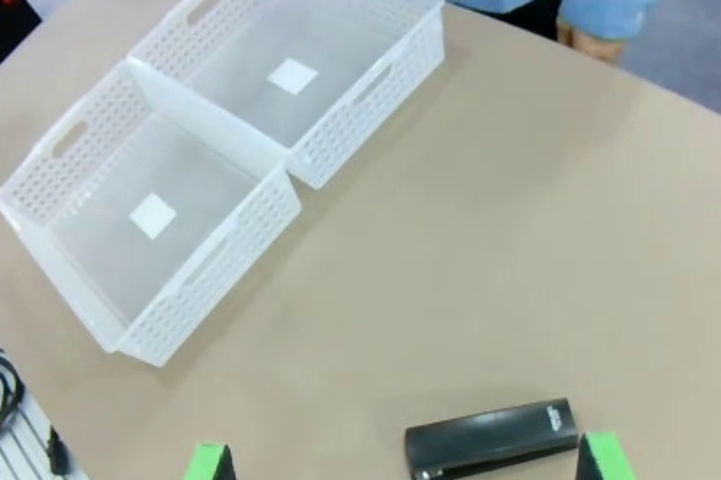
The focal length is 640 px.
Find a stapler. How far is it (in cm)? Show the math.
Position in the image: (493, 442)
Endpoints: (405, 459), (574, 425)
Size in pixels = sqrt((574 - 405)^2 + (459 - 425)^2) = 172 px
Real size: about 11.3 cm
Distance from the camera = focal length * real size / size in pixels = 640 * 11.3 / 172 = 42.0 cm
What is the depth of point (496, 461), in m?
0.417
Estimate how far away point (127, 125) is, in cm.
66.8
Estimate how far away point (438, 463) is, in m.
0.400
